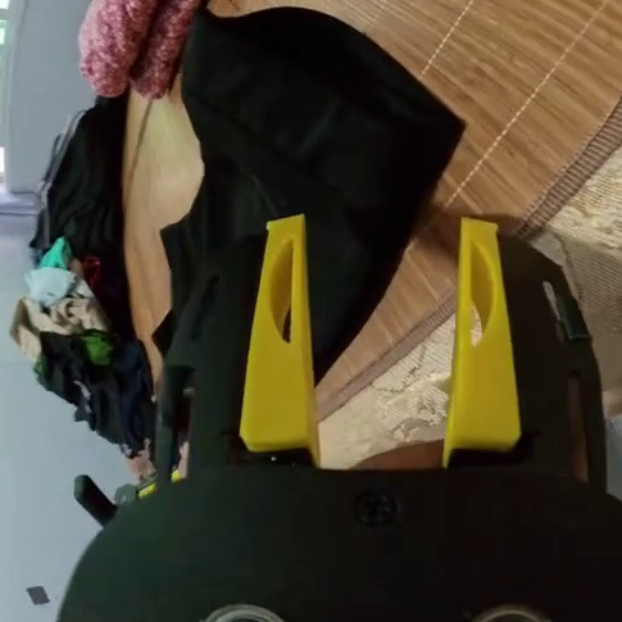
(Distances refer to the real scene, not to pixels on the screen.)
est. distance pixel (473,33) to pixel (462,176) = 8.3 centimetres
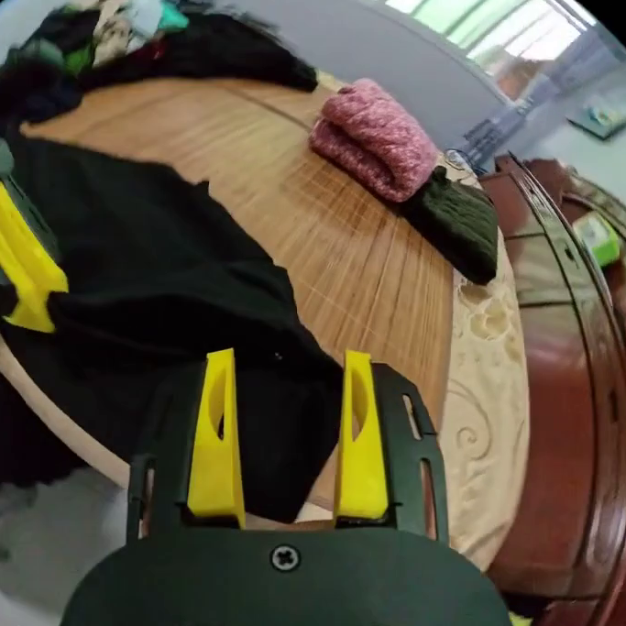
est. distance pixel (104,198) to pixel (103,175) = 6.2 centimetres
